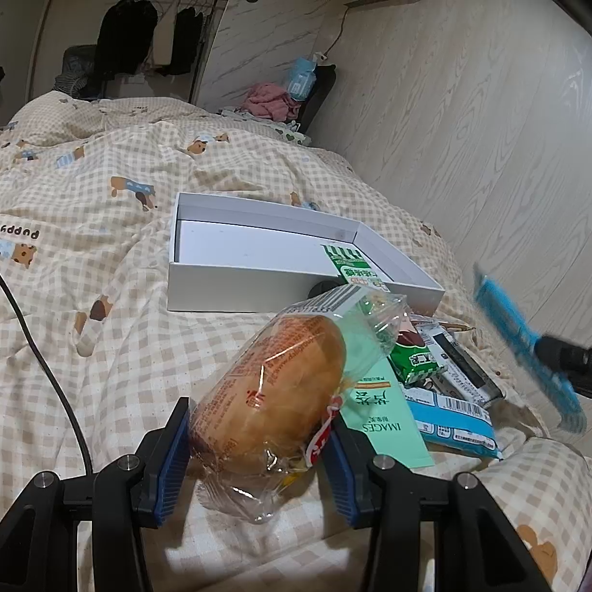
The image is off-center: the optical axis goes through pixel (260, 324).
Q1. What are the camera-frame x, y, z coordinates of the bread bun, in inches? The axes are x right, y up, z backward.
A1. [0.1, -0.8, -3.2]

